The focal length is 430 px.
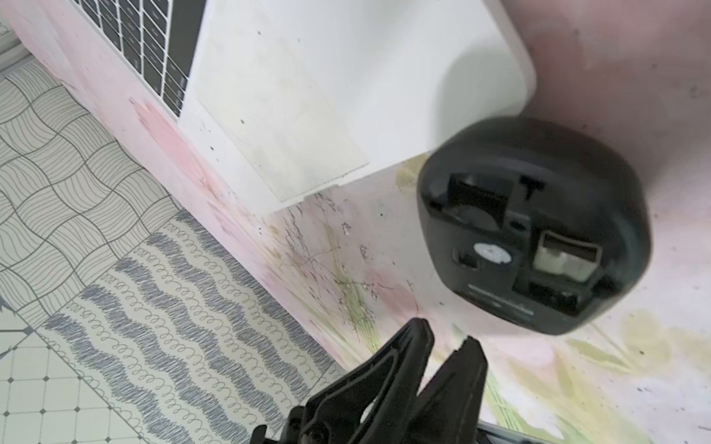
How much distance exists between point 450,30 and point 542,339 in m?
0.145

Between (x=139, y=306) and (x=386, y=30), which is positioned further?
(x=139, y=306)

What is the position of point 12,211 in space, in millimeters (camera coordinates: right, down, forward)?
(-500, -14, 671)

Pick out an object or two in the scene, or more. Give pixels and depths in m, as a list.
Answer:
- wireless mouse receiver (567, 254): 0.093 m

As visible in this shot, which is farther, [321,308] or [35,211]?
[35,211]

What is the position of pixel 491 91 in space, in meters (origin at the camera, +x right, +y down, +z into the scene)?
(0.035, -0.031, 0.107)

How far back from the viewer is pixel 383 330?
14.73 inches

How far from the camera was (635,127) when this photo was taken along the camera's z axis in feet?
0.319

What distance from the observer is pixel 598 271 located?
0.310ft

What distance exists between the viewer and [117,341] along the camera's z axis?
0.668 m

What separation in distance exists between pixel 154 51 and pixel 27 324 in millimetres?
551

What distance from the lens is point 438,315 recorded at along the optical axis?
0.855ft

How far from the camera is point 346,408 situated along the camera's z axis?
0.595ft

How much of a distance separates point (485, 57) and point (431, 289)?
16.1cm

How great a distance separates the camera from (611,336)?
15.5cm

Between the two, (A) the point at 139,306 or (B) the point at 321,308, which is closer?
(B) the point at 321,308

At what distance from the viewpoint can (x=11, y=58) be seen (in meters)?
0.701

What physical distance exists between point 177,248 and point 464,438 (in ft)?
2.178
